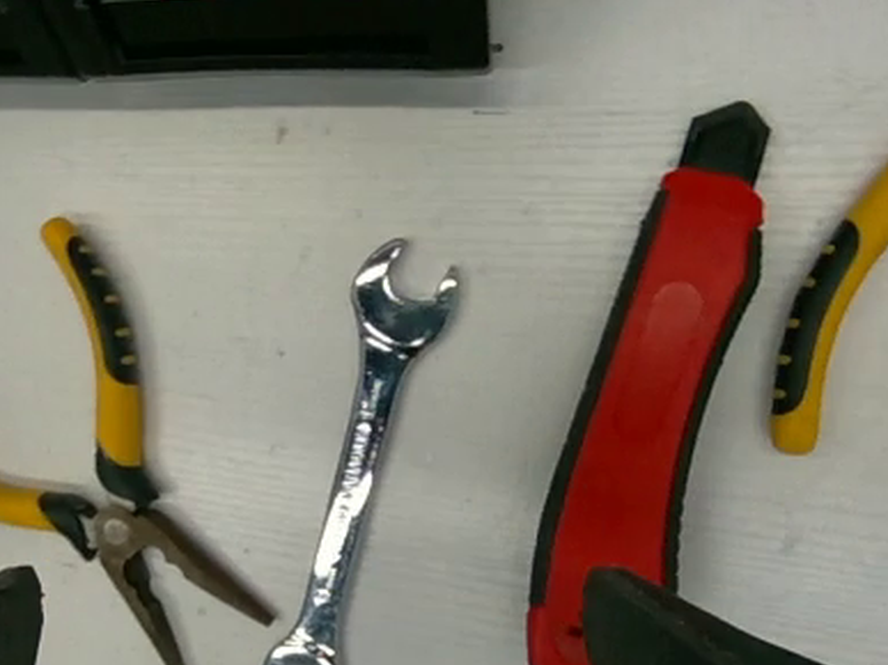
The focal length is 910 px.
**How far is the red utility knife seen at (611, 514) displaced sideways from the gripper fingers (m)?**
Right by 0.081 m

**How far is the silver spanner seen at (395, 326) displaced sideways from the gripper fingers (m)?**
Right by 0.026 m

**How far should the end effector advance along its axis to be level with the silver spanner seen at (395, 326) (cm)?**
Approximately 12.7 cm

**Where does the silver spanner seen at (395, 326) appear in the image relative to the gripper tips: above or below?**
Above

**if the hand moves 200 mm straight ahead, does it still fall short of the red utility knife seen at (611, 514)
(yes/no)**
No

